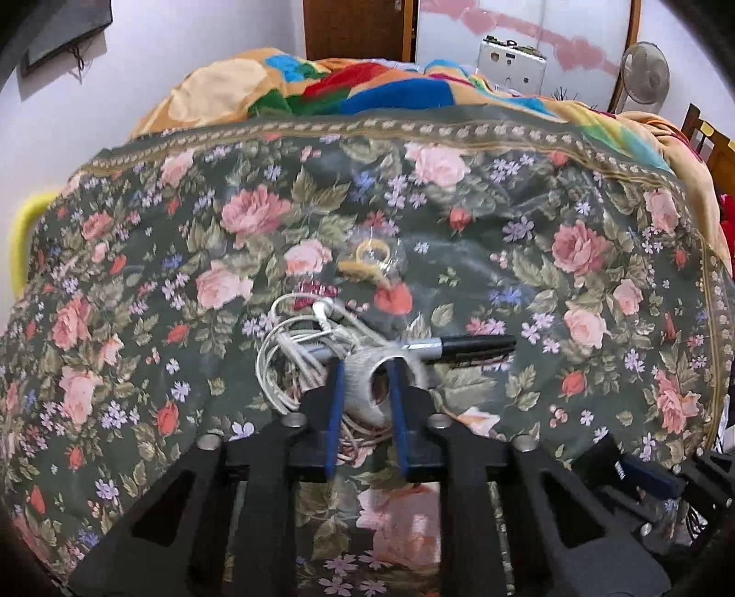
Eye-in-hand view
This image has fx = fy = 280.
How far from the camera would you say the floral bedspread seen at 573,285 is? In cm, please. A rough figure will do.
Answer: About 17 cm
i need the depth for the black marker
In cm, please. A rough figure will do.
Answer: About 15 cm
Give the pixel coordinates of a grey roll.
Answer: 362,391
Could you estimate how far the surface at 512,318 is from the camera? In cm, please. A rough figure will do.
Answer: About 16 cm
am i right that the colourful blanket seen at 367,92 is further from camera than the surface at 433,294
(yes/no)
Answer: Yes
